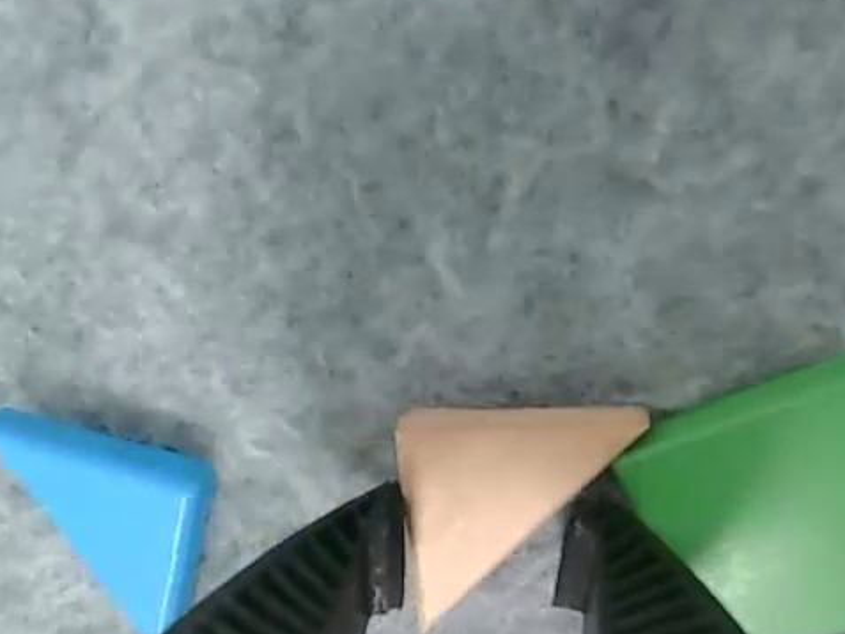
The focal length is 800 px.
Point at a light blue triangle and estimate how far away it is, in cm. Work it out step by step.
Pixel: (123, 500)
Opposite edges: (63, 532), (166, 449)
Size in pixels = √((166 - 63)² + (532 - 449)²) = 132 px
True size ≈ 2.1 cm
Depth = focal length · true size / size in pixels = 800 · 2.1 / 132 = 12.7 cm
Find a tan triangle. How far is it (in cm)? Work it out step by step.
Pixel: (493, 493)
Opposite edges: (434, 408), (539, 523)
Size in pixels = √((539 - 434)² + (523 - 408)²) = 156 px
True size ≈ 2.2 cm
Depth = focal length · true size / size in pixels = 800 · 2.2 / 156 = 11.3 cm
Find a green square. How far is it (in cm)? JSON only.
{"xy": [785, 500], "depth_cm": 10.7}
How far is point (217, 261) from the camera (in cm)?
11.8
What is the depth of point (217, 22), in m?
0.107
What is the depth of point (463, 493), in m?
0.111
